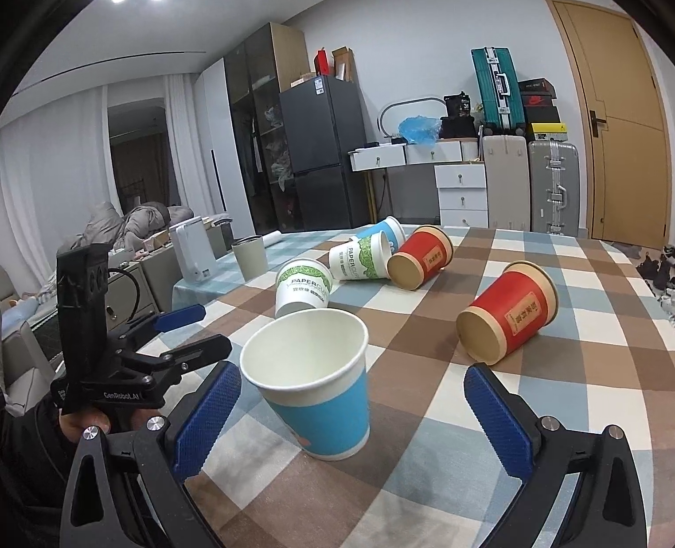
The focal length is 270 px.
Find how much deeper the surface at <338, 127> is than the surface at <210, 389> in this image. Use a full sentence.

The depth gap between the surface at <210, 389> and the farther surface at <338, 127> is 1.99 m.

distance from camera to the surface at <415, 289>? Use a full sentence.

The surface at <415, 289> is at a depth of 0.38 m.

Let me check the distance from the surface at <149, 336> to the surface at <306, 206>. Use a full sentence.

From the surface at <149, 336> to the surface at <306, 206> it is 2.37 m.

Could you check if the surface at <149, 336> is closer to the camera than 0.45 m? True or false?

true

